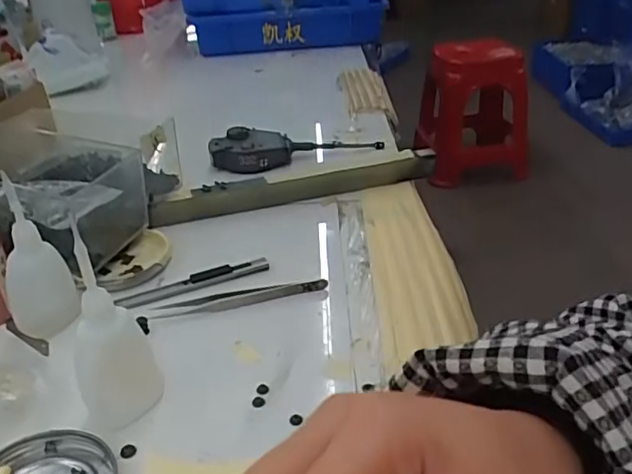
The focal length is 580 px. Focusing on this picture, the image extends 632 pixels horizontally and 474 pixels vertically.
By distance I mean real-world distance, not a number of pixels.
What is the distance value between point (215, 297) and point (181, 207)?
0.444 feet

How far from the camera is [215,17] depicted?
114.4 cm

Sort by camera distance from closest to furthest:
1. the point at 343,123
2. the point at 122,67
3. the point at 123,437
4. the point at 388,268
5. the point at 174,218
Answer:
the point at 123,437 → the point at 388,268 → the point at 174,218 → the point at 343,123 → the point at 122,67

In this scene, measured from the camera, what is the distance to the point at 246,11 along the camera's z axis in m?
1.066

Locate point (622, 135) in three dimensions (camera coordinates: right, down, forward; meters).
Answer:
(1.332, -0.442, 2.582)

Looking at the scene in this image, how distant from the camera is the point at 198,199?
526 millimetres

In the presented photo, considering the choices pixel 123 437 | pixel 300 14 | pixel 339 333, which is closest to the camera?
pixel 123 437

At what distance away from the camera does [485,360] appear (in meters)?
0.206

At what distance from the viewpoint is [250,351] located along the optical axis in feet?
1.241

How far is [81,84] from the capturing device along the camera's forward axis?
3.145 ft

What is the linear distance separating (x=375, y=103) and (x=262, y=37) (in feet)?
1.263

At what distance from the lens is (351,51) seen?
112.9 cm

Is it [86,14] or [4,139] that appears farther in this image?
[86,14]

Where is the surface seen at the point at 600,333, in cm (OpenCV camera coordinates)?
(14.2, 4.8, 29.5)

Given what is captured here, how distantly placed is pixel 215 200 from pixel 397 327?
8.86 inches

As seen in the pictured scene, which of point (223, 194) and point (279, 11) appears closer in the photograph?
point (223, 194)

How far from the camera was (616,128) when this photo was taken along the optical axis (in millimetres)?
2595

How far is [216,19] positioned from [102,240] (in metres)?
0.768

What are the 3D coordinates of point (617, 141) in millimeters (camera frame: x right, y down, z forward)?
(1309, -414, 2576)

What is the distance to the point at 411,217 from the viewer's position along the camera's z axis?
511 millimetres

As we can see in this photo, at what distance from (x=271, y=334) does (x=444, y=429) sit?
0.238 metres

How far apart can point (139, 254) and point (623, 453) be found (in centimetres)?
39.4

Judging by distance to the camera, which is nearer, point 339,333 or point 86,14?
point 339,333
